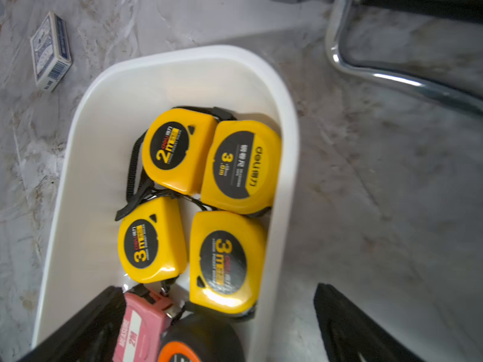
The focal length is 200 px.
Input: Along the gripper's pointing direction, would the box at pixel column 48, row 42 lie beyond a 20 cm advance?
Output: Yep
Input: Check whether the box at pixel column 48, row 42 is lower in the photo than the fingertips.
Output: Nope
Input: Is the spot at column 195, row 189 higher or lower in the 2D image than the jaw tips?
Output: Higher
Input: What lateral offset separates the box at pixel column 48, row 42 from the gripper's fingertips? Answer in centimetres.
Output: Left by 25 cm
